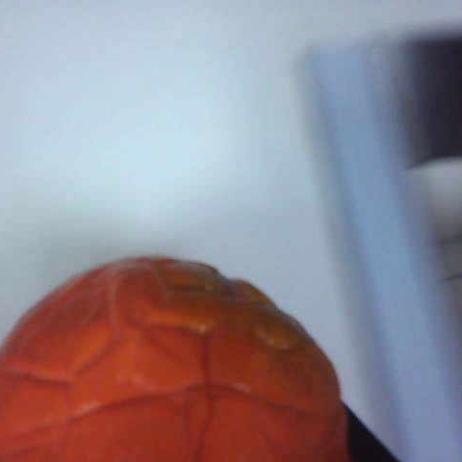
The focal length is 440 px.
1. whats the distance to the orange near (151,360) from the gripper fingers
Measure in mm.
The gap is 38 millimeters.
